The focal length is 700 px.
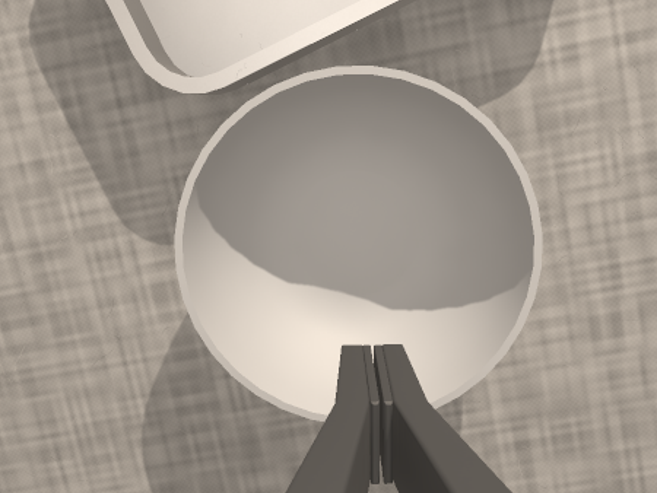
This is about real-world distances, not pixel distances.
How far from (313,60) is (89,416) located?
19.2cm

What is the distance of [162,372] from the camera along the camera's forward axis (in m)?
0.320

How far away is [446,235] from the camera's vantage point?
0.297 m

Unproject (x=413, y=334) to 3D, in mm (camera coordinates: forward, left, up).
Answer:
(297, -36, -37)

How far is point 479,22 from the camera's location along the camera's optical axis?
0.285 metres

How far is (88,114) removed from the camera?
299mm

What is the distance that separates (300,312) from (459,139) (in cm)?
10.0

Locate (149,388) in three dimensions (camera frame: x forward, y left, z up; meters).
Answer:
(0.322, 0.082, -0.065)

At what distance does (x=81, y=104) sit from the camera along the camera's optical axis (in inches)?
11.73

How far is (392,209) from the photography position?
0.976ft

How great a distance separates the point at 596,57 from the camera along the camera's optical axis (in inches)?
11.26

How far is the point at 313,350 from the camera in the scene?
0.974 feet

